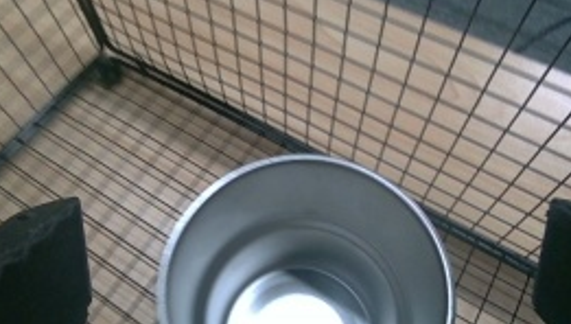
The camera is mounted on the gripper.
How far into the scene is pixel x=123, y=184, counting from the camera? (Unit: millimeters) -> Approx. 245 millimeters
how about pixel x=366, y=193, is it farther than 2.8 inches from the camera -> Yes
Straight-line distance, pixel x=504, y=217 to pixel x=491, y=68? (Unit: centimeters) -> Approx. 9.4 centimeters
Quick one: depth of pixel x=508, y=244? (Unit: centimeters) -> Approx. 22.4 centimeters
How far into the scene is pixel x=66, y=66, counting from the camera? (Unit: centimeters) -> Approx. 28.8 centimeters
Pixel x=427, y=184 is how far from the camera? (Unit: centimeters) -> Approx. 24.0 centimeters
